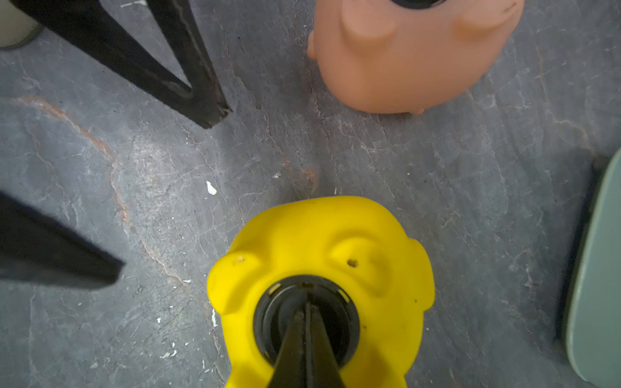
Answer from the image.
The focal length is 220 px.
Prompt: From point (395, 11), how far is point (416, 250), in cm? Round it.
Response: approx. 11 cm

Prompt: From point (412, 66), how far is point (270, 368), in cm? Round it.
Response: approx. 15 cm

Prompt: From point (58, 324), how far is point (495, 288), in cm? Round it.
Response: approx. 38 cm

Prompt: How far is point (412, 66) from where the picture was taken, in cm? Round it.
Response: approx. 11 cm

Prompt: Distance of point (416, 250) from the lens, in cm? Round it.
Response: approx. 11 cm

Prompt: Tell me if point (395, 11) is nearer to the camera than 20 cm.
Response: yes

